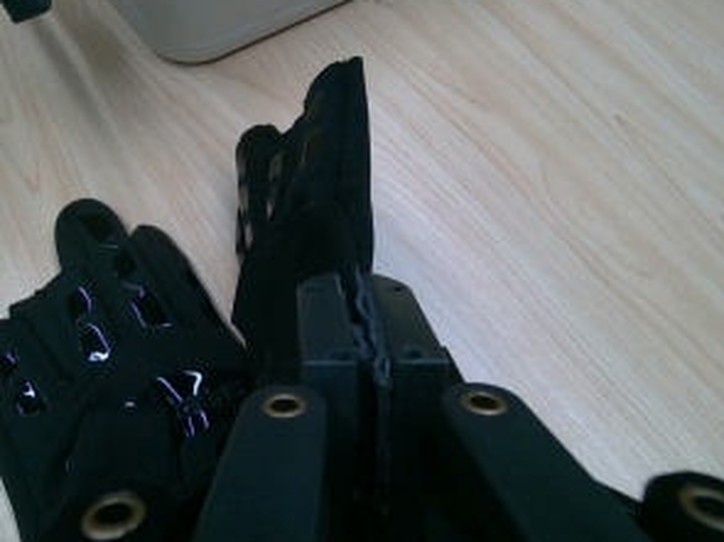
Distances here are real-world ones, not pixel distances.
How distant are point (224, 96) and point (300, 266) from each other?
0.185 metres

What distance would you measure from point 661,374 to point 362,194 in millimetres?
175

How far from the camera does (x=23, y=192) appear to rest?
23.8 centimetres

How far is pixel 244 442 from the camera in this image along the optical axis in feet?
0.201

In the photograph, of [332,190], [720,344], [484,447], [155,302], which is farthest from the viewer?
[720,344]

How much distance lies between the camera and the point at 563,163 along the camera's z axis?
0.968ft

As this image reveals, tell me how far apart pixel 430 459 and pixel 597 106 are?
298 mm

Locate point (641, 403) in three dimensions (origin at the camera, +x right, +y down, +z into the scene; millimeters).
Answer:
(116, 56, 235)

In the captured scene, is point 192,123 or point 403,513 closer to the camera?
point 403,513

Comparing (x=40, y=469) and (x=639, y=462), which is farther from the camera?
(x=639, y=462)

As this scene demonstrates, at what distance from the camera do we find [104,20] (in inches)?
11.74

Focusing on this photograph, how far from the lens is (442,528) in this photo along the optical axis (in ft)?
0.236

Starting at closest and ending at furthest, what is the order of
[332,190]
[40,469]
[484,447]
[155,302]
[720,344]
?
[484,447], [332,190], [40,469], [155,302], [720,344]

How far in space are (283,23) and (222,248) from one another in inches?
5.91

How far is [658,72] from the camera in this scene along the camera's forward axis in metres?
0.342

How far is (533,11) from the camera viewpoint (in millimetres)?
355

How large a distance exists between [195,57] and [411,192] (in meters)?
0.139

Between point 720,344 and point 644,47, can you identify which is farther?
point 644,47

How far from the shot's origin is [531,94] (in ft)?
1.041

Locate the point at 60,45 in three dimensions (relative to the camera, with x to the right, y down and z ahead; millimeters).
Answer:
(-170, -128, 285)

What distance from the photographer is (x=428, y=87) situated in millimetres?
309

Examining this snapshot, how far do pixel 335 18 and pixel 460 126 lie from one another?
0.106m

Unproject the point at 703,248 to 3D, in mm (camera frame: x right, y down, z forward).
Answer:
(166, -11, 281)
